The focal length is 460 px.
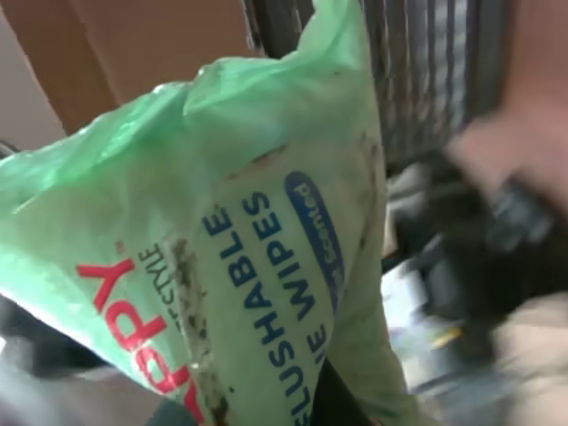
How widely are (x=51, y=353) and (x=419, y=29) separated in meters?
0.476

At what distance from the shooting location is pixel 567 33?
0.415 m

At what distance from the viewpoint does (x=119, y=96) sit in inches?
34.25

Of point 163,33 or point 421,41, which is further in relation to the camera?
point 163,33

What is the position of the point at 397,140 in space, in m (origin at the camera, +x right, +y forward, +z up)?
(0.144, 0.592, 0.093)

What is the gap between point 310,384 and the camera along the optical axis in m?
0.071

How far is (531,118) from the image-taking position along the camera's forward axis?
0.508 metres

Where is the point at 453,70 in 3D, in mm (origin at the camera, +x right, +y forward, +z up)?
(201, 546, 170)

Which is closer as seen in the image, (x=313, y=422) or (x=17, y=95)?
(x=313, y=422)

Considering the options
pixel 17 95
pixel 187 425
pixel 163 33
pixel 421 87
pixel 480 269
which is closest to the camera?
pixel 187 425

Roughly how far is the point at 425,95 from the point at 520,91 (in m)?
0.101

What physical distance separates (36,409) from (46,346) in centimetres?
273.4

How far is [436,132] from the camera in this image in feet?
1.962

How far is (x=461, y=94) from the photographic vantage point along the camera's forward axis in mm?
571

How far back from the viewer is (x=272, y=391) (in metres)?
0.066

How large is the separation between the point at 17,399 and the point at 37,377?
2586 mm

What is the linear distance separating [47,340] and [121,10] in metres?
0.656

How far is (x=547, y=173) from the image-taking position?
19.84 inches

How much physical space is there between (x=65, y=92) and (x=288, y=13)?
0.576 metres

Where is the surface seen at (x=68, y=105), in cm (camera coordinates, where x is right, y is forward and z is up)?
(-41.9, 86.5, 21.0)

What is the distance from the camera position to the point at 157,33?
32.07 inches

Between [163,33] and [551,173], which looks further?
[163,33]

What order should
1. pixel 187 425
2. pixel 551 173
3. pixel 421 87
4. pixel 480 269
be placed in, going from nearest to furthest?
1. pixel 187 425
2. pixel 480 269
3. pixel 551 173
4. pixel 421 87
